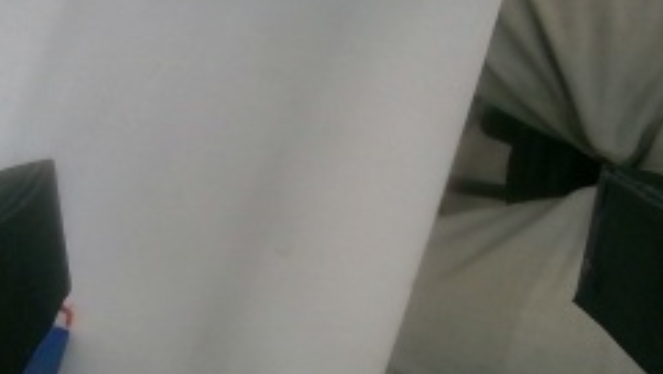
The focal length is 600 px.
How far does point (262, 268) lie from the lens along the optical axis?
0.271 m

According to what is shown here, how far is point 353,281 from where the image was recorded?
0.906ft

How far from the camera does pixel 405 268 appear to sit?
0.279 metres

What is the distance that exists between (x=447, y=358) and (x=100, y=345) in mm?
251

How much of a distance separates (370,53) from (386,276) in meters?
0.102

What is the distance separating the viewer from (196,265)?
0.267m

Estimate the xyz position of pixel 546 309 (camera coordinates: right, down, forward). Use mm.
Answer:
(142, 82, 421)

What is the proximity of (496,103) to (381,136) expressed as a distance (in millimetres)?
267

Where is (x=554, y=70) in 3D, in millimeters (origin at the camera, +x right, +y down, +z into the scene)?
(162, -87, 457)

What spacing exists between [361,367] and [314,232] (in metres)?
0.065

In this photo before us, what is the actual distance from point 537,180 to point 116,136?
1.264 ft

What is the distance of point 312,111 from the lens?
27.4 centimetres

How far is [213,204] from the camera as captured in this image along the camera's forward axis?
268 millimetres

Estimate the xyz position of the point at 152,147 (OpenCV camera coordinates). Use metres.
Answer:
(-0.082, -0.018, 0.265)

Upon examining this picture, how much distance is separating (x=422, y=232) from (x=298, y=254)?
5.8cm

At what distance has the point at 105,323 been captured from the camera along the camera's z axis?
262 millimetres

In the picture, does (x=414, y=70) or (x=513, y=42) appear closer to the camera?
(x=414, y=70)

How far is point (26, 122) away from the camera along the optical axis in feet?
0.843

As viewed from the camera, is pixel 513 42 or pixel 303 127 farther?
pixel 513 42

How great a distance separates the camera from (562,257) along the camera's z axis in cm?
43.5
